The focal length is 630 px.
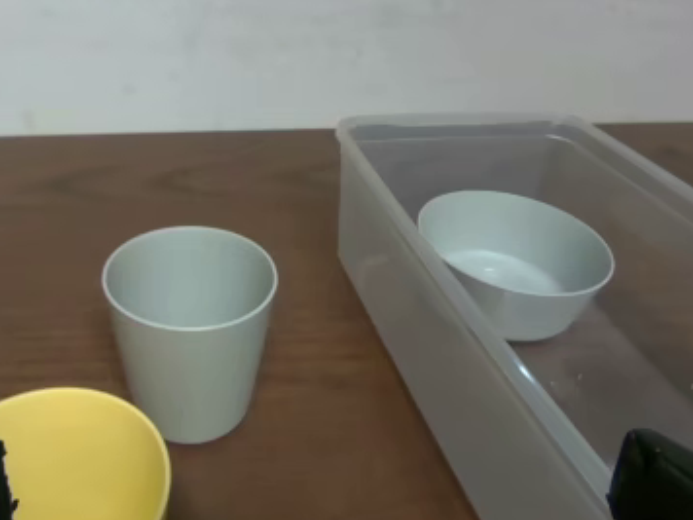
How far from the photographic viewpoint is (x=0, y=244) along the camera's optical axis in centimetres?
41.4

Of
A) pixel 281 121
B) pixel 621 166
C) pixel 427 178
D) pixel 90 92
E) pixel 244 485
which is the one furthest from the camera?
pixel 281 121

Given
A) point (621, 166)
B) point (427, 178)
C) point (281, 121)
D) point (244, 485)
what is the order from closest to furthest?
point (244, 485), point (621, 166), point (427, 178), point (281, 121)

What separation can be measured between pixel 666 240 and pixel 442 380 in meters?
0.172

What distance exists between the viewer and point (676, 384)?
0.382 metres

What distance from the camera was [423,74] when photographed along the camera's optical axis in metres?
0.630

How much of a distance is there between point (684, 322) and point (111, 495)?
32.0 centimetres

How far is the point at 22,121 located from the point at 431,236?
15.01 inches

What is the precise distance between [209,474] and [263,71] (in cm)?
39.8

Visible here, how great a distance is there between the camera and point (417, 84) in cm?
63.4

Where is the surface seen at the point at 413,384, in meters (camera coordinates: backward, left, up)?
(-0.342, -0.035, -0.066)

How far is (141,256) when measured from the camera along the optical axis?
296 millimetres

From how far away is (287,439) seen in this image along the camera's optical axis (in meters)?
0.317

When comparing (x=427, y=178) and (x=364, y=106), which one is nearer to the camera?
(x=427, y=178)

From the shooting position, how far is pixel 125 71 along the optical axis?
542 millimetres

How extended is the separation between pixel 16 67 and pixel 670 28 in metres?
0.649

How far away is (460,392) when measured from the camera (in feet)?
0.935

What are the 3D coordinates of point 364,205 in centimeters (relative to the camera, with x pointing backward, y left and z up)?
(-36.1, -1.0, 3.1)

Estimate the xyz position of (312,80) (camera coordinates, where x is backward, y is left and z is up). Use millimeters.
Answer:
(-600, 34, 172)

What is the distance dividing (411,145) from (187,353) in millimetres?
233

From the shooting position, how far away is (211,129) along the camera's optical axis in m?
0.598

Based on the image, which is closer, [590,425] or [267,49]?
[590,425]

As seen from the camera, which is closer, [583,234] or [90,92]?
[583,234]
